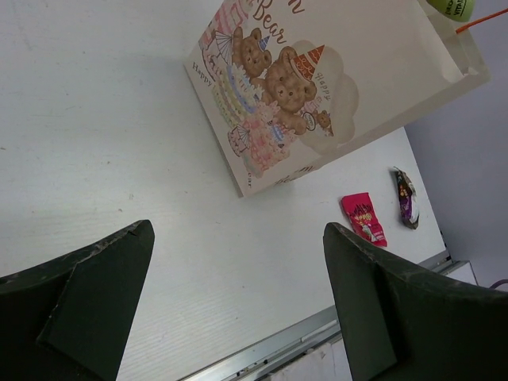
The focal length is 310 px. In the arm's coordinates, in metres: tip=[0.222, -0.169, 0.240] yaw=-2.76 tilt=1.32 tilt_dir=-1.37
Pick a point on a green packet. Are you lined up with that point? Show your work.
Green packet: pixel (454, 13)
Spot straight below the gripper: (123, 274)
Offset right in the image ≈ 0.167 m
Offset up in the image ≈ 0.194 m
Image right, in the arm's axes = (cos(yaw), sin(yaw)) = (cos(-2.76), sin(-2.76)) = (-0.928, -0.372)
Image up, in the arm's axes = (-sin(yaw), cos(yaw)) = (0.372, -0.928)
Move = offset right * image right + offset up * image up = 0.167 * (-0.928, -0.372) + 0.194 * (0.372, -0.928) = (-0.083, -0.242) m
New position = tip + move = (0.222, -0.169) + (-0.083, -0.242) = (0.139, -0.411) m
Length of the move = sqrt((-0.083)^2 + (-0.242)^2) = 0.256 m
Lined up (within 0.02 m)? 0.256 >= 0.02, so no
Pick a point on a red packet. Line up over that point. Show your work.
Red packet: pixel (357, 205)
Spot straight below the gripper: (123, 274)
Offset right in the image ≈ 0.375 m
Offset up in the image ≈ 0.144 m
Image right, in the arm's axes = (cos(yaw), sin(yaw)) = (cos(-2.76), sin(-2.76)) = (-0.928, -0.372)
Image up, in the arm's axes = (-sin(yaw), cos(yaw)) = (0.372, -0.928)
Move = offset right * image right + offset up * image up = 0.375 * (-0.928, -0.372) + 0.144 * (0.372, -0.928) = (-0.294, -0.273) m
New position = tip + move = (0.222, -0.169) + (-0.294, -0.273) = (-0.072, -0.442) m
Length of the move = sqrt((-0.294)^2 + (-0.273)^2) = 0.401 m
Lined up before moving (within 0.02 m)? 0.401 >= 0.02, so no
